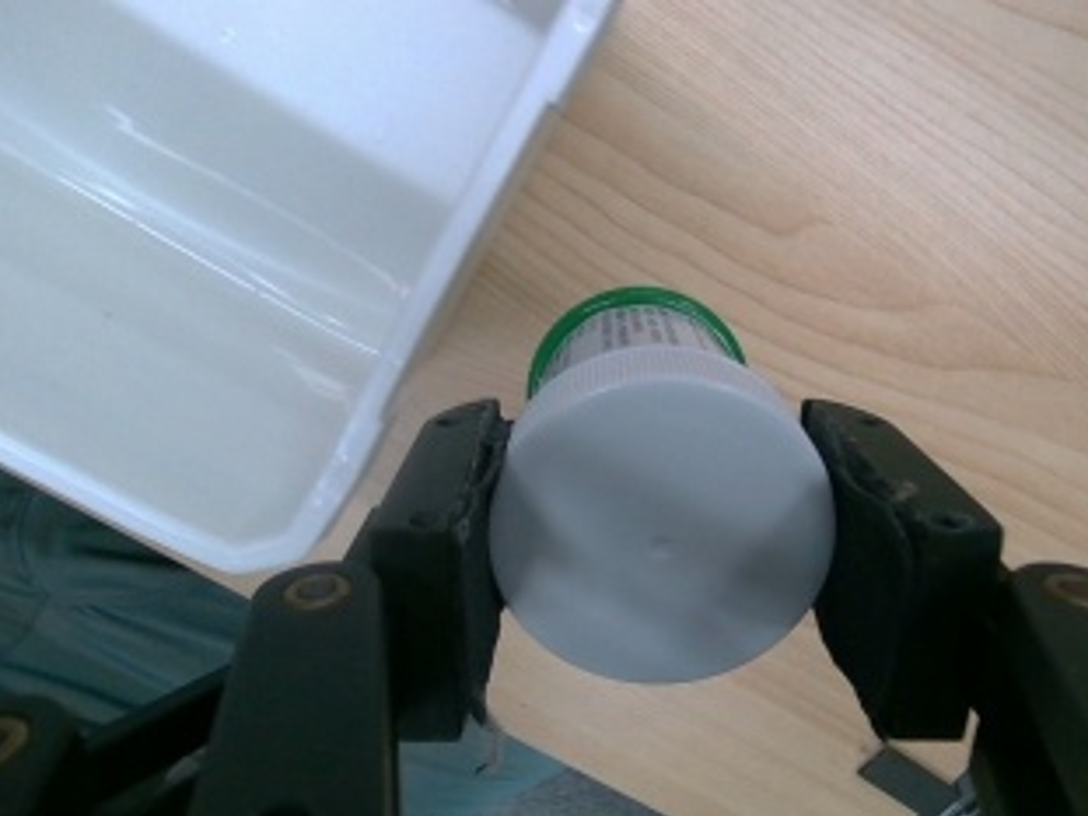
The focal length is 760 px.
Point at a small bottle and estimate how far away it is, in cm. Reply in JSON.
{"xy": [659, 530], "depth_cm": 8.6}
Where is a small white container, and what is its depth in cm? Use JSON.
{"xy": [176, 194], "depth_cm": 26.9}
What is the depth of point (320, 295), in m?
0.278
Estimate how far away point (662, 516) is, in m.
0.085
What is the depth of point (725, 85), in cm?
25.0
